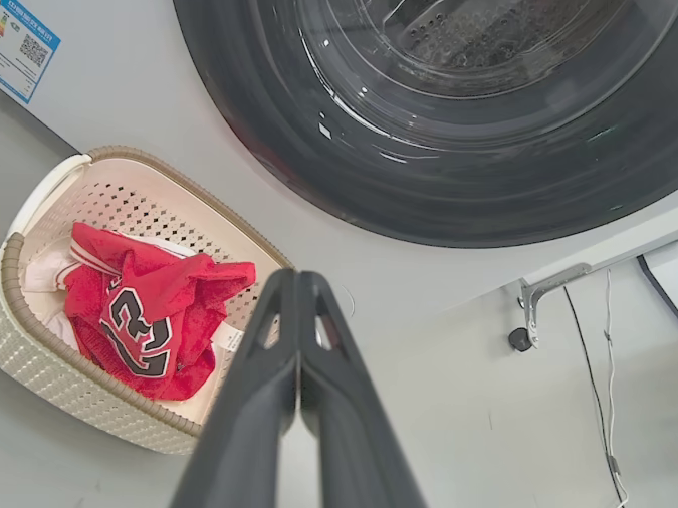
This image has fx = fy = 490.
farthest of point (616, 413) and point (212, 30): point (616, 413)
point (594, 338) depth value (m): 1.827
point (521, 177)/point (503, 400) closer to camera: point (521, 177)
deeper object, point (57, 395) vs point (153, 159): point (153, 159)
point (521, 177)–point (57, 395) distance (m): 0.417
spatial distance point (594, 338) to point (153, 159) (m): 1.799
